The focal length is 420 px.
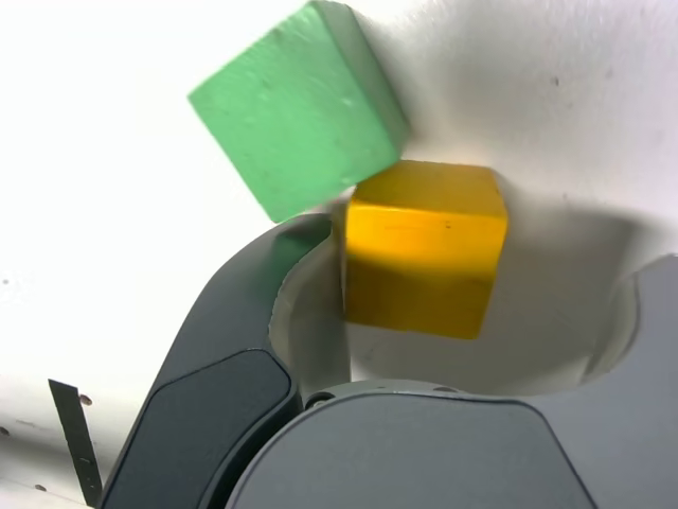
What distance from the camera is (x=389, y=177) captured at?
11.9cm

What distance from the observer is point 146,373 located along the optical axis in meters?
0.226

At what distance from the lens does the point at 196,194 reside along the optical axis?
0.161 m

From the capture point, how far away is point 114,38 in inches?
5.40

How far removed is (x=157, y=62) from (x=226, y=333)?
0.350 ft

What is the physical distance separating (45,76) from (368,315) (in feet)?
0.478

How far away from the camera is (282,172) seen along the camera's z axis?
10.6cm

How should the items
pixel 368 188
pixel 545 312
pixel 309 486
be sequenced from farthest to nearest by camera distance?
pixel 545 312 → pixel 368 188 → pixel 309 486

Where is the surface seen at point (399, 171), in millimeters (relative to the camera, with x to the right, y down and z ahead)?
(19, -25, 125)

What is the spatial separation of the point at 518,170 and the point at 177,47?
0.118 m

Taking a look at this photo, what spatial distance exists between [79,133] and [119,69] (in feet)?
0.110

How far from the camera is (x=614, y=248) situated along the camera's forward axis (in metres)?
0.138

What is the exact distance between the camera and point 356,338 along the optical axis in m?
0.181

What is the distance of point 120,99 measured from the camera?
0.148 m

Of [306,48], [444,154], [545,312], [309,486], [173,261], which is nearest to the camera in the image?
[309,486]

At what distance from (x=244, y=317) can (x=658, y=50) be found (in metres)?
0.126

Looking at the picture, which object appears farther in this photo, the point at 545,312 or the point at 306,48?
the point at 545,312

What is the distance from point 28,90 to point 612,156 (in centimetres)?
20.4

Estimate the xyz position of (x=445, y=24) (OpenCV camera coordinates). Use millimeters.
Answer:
(31, -65, 116)

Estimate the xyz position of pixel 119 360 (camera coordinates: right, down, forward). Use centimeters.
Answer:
(-11.8, 5.7, 22.5)

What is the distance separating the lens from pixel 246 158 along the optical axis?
106 mm

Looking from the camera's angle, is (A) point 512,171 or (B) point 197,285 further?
(B) point 197,285

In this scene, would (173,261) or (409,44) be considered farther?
(173,261)
